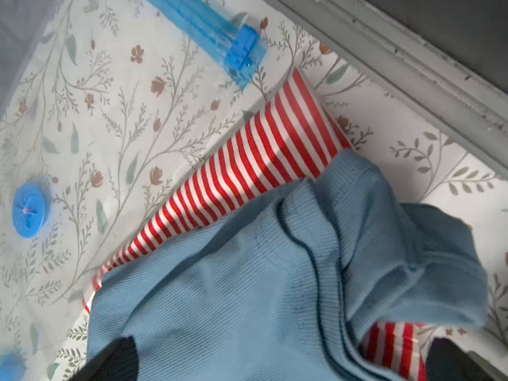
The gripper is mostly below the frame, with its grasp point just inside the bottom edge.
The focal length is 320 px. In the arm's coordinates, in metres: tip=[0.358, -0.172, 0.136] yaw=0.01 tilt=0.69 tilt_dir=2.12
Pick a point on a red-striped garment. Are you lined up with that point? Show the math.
Red-striped garment: at (268, 149)
Going straight down, the gripper lands at: (342, 299)
Gap right in the picture ~ -0.054 m
Gap up in the picture ~ 0.079 m
Picture right, in the arm's axes = (cos(yaw), sin(yaw)) = (cos(0.01), sin(0.01)) = (1.000, 0.010)
Picture up, in the arm's axes = (-sin(yaw), cos(yaw)) = (-0.010, 1.000)
Move = gap right * picture right + gap up * picture up = -0.054 * (1.000, 0.010) + 0.079 * (-0.010, 1.000) = (-0.055, 0.078) m
Goal = tip + move = (0.358, -0.172) + (-0.055, 0.078) = (0.303, -0.094) m
Distance to move = sqrt((-0.055)**2 + 0.078**2) = 0.095 m
Lined up (within 0.02 m)? 0.095 >= 0.02, so no
